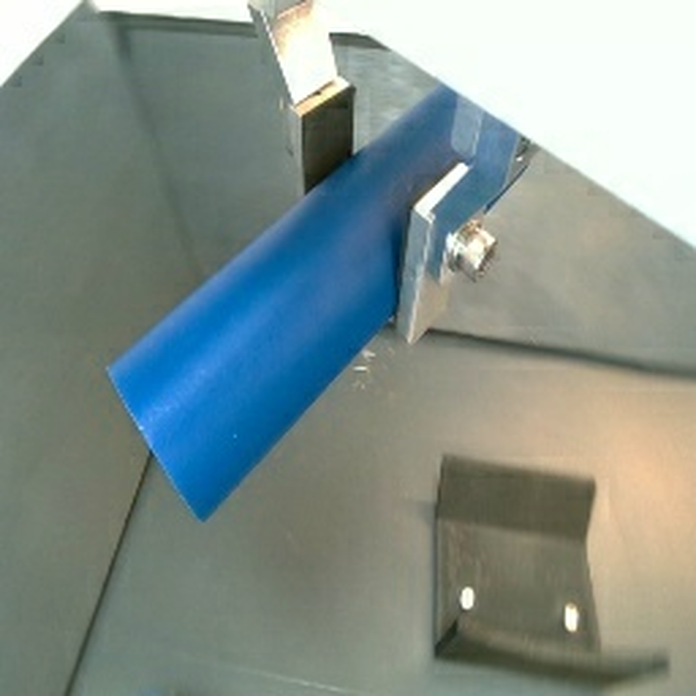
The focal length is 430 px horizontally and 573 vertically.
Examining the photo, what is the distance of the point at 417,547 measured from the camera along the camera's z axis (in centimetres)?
34.2

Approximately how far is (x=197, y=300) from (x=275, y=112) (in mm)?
347

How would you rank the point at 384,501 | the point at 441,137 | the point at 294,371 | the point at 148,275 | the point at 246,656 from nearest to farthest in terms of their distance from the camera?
the point at 294,371, the point at 441,137, the point at 246,656, the point at 384,501, the point at 148,275

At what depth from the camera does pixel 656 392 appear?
411mm

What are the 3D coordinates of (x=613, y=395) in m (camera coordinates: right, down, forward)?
(0.265, 0.033, 0.409)

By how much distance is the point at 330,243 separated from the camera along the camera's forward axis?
126 millimetres

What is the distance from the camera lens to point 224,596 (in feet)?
1.059

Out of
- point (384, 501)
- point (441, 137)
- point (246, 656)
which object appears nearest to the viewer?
point (441, 137)

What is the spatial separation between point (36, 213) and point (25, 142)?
4.6 cm

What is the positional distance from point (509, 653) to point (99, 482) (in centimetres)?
30.9

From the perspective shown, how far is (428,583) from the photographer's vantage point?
330 mm

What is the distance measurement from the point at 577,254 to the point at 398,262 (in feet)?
1.161

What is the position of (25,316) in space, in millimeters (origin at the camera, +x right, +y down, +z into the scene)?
(-234, -19, 315)

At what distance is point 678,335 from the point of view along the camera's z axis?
41.5 cm

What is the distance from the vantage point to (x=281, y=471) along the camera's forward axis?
37.0 cm

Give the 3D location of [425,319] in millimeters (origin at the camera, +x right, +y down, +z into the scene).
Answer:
(27, -8, 137)

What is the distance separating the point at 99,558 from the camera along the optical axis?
32.0 cm

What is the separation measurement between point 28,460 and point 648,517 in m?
0.485

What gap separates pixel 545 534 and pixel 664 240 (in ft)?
0.818

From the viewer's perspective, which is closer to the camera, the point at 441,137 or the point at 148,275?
the point at 441,137

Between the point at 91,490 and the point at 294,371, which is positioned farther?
the point at 91,490

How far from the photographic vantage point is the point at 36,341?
31.6 cm

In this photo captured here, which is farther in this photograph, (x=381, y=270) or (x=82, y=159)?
(x=82, y=159)
